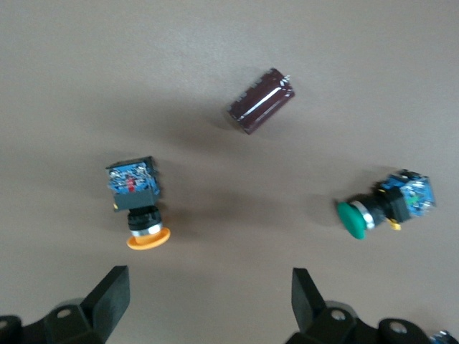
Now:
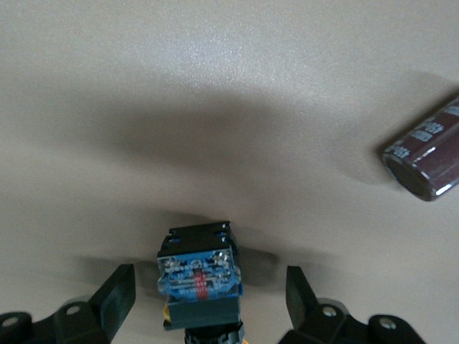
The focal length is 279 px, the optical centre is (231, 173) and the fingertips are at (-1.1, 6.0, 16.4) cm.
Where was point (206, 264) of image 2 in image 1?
[131, 172]
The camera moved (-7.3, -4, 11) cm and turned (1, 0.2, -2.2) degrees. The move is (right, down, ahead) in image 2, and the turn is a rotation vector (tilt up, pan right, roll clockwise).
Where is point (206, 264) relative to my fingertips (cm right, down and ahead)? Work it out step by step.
Same point in image 1: (131, 172)
Lens distortion: small
Without the rotation = (131, 172) rotated by (-1, -0.2, 2.2) degrees = (130, 173)
Disparity in y = 173 − 264 = -91 px
Pixels from centre = 173 − 173 = 0 px
Depth = (focal length × move down − pixels from centre × move ahead) / disparity = (279 × (-4) − 0 × 11) / (-91) = (-1116 − 0) / (-91) = -1116 / (-91) = 12.3 cm
Right of the camera = (x − centre x) × depth / focal length = (206 − 231) × 12.3 / 279 = -1.1 cm
Down from the camera = (y − centre y) × depth / focal length = (264 − 173) × 12.3 / 279 = 4.0 cm
From the fingertips = (right, down, depth) − fingertips = (-1.1, 4.0, 12.3) − (-1.1, 6.0, 16.4) = (0.0, -2.0, -4.1) cm
Between the fingers? no
